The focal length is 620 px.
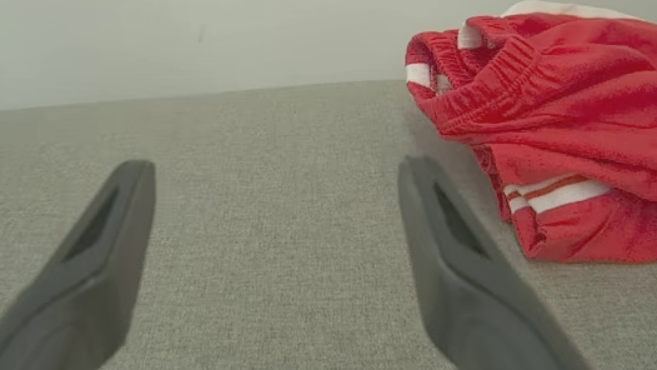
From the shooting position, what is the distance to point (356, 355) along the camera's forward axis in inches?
9.39

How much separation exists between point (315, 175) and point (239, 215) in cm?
5.3

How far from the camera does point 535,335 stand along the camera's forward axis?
0.246 ft

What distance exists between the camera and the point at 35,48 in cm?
62.9

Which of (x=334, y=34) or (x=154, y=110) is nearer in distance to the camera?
(x=154, y=110)

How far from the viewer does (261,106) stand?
0.447 metres

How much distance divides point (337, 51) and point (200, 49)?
145mm

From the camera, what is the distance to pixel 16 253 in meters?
0.299

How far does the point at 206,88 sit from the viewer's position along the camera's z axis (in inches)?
25.71

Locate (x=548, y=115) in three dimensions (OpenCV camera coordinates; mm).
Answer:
(100, -32, 280)

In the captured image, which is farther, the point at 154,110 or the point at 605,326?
the point at 154,110

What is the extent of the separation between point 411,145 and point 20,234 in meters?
0.225

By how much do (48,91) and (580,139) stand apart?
572mm

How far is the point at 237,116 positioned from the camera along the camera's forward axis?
16.97 inches

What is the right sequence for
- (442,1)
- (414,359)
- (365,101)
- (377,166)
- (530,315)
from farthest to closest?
(442,1) > (365,101) > (377,166) > (414,359) > (530,315)

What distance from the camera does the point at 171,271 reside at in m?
0.282

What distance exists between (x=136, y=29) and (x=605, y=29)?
1.525ft

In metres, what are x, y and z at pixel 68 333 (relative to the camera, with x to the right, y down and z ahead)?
(-0.032, 0.018, 0.075)

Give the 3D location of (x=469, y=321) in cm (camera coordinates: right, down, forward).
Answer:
(1.8, 1.8, 8.1)

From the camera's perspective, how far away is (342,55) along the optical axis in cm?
63.7

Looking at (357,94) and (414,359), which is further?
(357,94)

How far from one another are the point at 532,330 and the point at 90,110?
44.5 centimetres

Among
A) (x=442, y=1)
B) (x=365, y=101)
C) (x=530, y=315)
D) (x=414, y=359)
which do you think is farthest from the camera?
(x=442, y=1)
